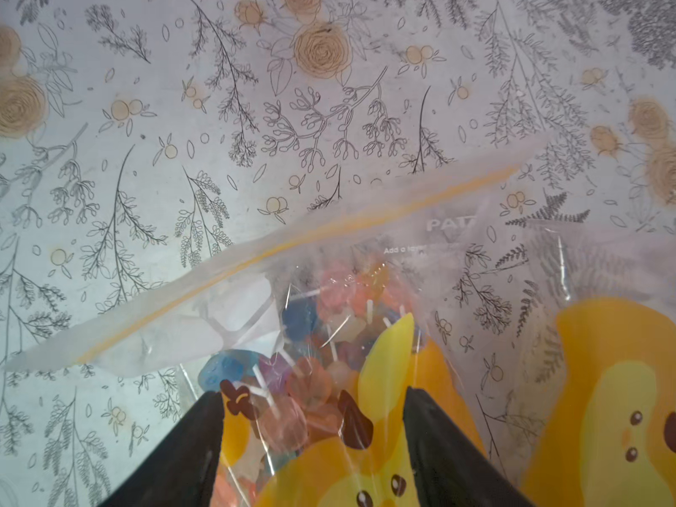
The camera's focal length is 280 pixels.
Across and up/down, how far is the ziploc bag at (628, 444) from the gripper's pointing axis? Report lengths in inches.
right 6.5 in and down 2.5 in
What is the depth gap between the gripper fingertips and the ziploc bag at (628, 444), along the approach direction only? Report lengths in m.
0.029 m
